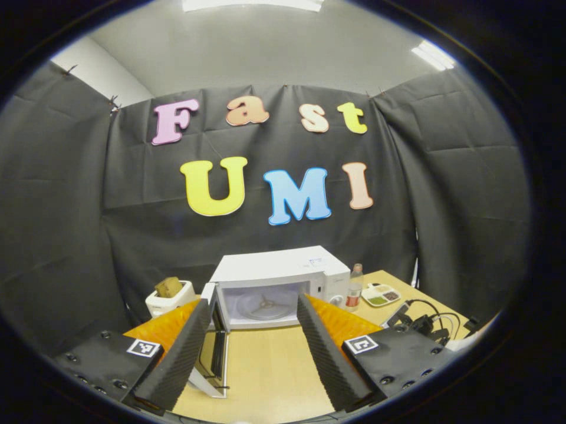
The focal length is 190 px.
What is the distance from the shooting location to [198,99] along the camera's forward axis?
37.76 inches

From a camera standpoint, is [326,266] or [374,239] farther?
[374,239]

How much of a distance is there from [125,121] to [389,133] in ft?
6.166

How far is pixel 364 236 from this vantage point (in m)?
1.111

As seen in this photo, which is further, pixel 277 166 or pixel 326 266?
pixel 277 166

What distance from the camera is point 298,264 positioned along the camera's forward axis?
63.0cm

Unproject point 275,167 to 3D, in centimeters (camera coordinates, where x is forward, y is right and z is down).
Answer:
(102.5, -3.5, -28.1)

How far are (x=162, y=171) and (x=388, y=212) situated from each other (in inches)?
55.54

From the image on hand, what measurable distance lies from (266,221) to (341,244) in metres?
0.482

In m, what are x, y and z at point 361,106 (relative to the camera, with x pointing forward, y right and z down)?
(1.203, 0.677, -0.942)

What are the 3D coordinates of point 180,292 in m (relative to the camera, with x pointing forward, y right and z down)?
(0.582, -0.378, 0.356)

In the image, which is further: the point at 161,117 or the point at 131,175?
the point at 161,117

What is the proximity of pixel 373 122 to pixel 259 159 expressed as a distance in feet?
3.260

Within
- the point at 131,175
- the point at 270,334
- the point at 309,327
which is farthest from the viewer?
the point at 131,175

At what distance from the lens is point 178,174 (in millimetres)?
873

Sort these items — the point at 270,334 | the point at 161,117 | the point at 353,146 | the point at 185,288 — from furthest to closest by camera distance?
1. the point at 353,146
2. the point at 161,117
3. the point at 185,288
4. the point at 270,334

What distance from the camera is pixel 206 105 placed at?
3.166ft

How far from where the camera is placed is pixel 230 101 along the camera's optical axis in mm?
999

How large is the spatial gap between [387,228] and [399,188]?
1.080ft

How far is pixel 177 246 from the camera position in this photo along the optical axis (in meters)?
0.842

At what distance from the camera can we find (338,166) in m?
1.120

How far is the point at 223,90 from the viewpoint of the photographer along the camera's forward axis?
3.297 feet

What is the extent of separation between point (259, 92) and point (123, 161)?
3.330 feet
